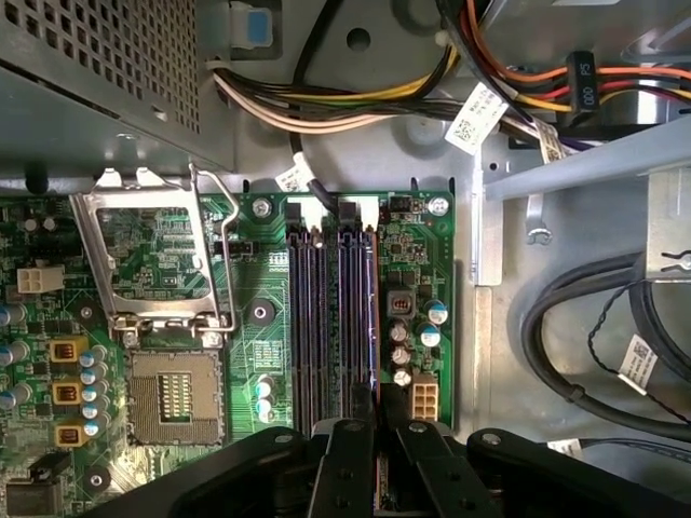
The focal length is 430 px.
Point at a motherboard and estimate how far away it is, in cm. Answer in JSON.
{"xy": [119, 398], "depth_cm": 18.3}
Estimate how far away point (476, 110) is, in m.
0.14
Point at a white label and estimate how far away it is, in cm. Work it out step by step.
Position in the image: (481, 112)
Endpoints: (461, 109), (490, 130)
Span in the image = √((490 − 461)² + (130 − 109)²) = 36 px
True span ≈ 1.2 cm
Depth = focal length × true span ÷ span in the image = 430 × 1.2 ÷ 36 = 14.3 cm
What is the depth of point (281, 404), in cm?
18.2
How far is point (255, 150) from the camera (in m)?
0.18
